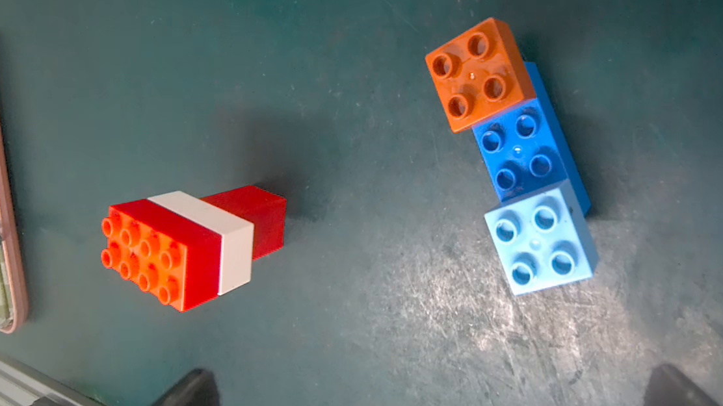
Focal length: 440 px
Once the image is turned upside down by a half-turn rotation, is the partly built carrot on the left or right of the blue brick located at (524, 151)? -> right
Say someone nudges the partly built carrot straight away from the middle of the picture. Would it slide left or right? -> left
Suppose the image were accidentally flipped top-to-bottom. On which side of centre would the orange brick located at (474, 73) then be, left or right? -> right
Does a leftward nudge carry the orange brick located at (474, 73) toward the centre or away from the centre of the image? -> toward the centre
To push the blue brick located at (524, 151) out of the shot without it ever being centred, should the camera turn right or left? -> left
